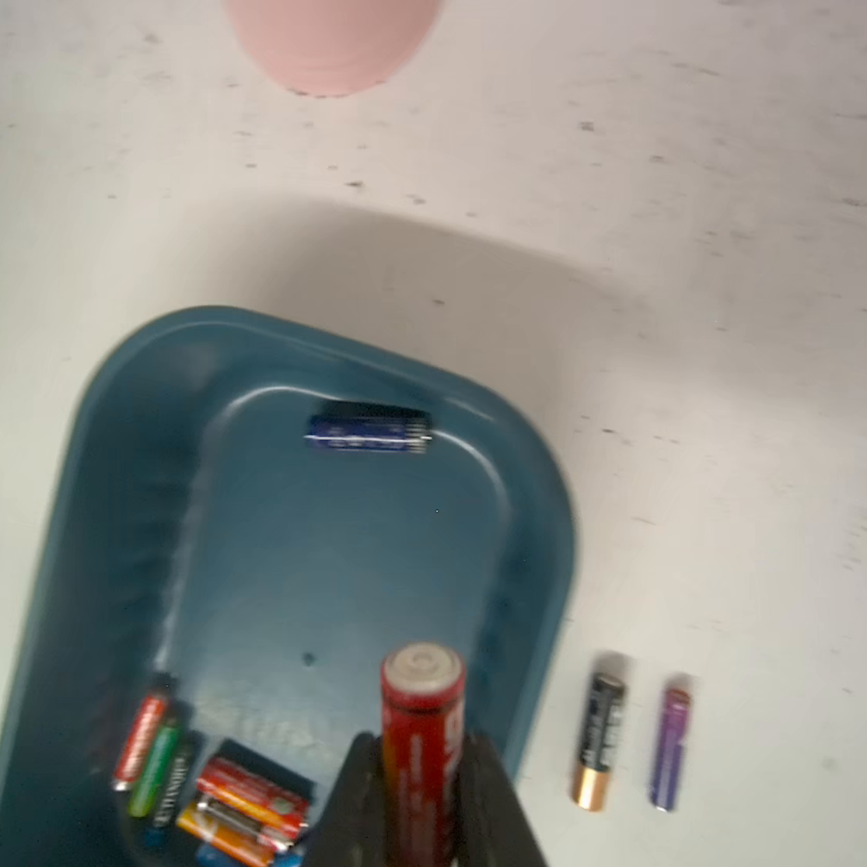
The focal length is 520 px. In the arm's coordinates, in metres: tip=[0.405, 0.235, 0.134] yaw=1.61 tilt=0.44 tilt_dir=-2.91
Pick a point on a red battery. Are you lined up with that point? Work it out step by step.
Red battery: pixel (419, 669)
Going straight down, the gripper lands at: (412, 763)
Error right in the picture ≈ 0.002 m
Error up in the picture ≈ 0.021 m
Picture right, in the arm's axes = (cos(yaw), sin(yaw)) = (cos(1.61), sin(1.61)) = (-0.039, 0.999)
Picture up, in the arm's axes = (-sin(yaw), cos(yaw)) = (-0.999, -0.039)
Move = error right · picture right + error up · picture up = 0.002 · (-0.039, 0.999) + 0.021 · (-0.999, -0.039) = (-0.021, 0.001) m
Goal = tip + move = (0.405, 0.235) + (-0.021, 0.001) = (0.384, 0.236) m
Distance to move = √((-0.021)² + 0.001²) = 0.021 m
Lined up (within 0.02 m)? 0.021 ≥ 0.02, so no
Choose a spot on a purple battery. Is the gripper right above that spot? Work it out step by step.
Purple battery: pixel (679, 701)
Going straight down, the gripper lands at: (412, 763)
Error right in the picture ≈ 0.096 m
Error up in the picture ≈ -0.040 m, ignoring height (the point only appears above the landing spot because of the viewpoint)
Picture right, in the arm's axes = (cos(yaw), sin(yaw)) = (cos(1.61), sin(1.61)) = (-0.039, 0.999)
Picture up, in the arm's axes = (-sin(yaw), cos(yaw)) = (-0.999, -0.039)
Move = error right · picture right + error up · picture up = 0.096 · (-0.039, 0.999) + (-0.040) · (-0.999, -0.039) = (0.036, 0.097) m
Goal = tip + move = (0.405, 0.235) + (0.036, 0.097) = (0.441, 0.332) m
Distance to move = √(0.036² + 0.097²) = 0.103 m
Lined up (within 0.02 m)? 0.103 ≥ 0.02, so no
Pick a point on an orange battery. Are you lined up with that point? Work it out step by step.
Orange battery: pixel (197, 824)
Going straight down, the gripper lands at: (412, 763)
Error right in the picture ≈ -0.102 m
Error up in the picture ≈ -0.097 m
Picture right, in the arm's axes = (cos(yaw), sin(yaw)) = (cos(1.61), sin(1.61)) = (-0.039, 0.999)
Picture up, in the arm's axes = (-sin(yaw), cos(yaw)) = (-0.999, -0.039)
Move = error right · picture right + error up · picture up = -0.102 · (-0.039, 0.999) + (-0.097) · (-0.999, -0.039) = (0.101, -0.098) m
Goal = tip + move = (0.405, 0.235) + (0.101, -0.098) = (0.506, 0.137) m
Distance to move = √(0.101² + (-0.098)²) = 0.141 m
Lined up (within 0.02 m)? 0.141 ≥ 0.02, so no
